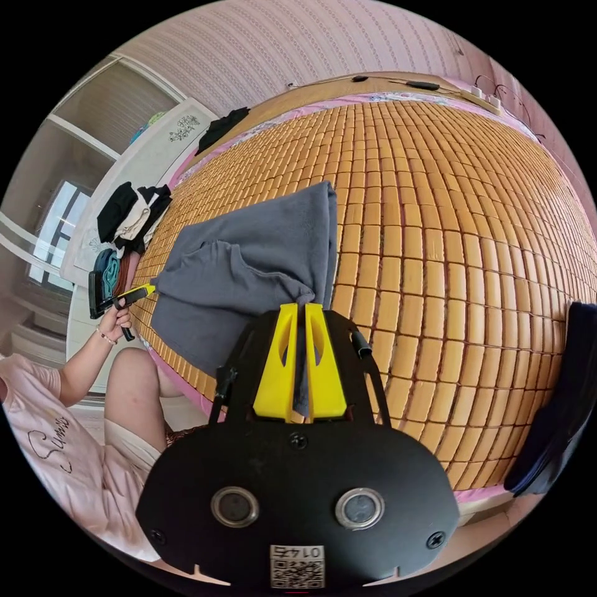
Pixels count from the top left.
**Depth to the spot at pixel <146, 279>, please.**
20.0 in

**Please tell me whether the spot at pixel <435, 209> or the spot at pixel <194, 182> is farther from the camera.**
The spot at pixel <194, 182>

**the camera and the spot at pixel <388, 349> more than 2 in apart? Return a boolean.**
True

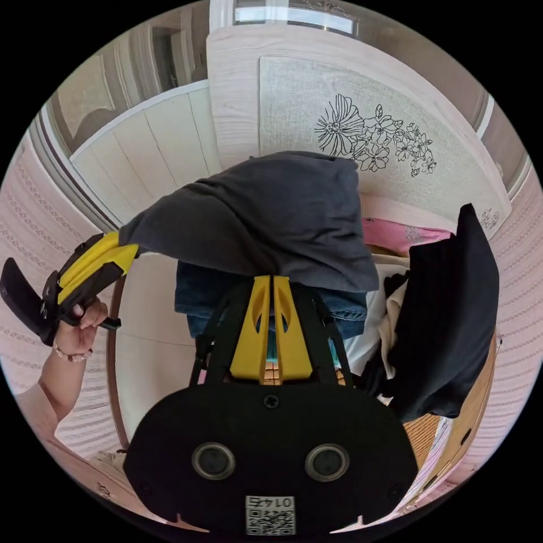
**Depth to the spot at pixel <231, 358>, please.**
2.5 in

**Please tell me whether the spot at pixel <159, 352> or the spot at pixel <276, 134> is farther from the camera.**
The spot at pixel <159, 352>

**the camera and the spot at pixel <343, 408> more than 0.8 in apart? Return a boolean.**
True

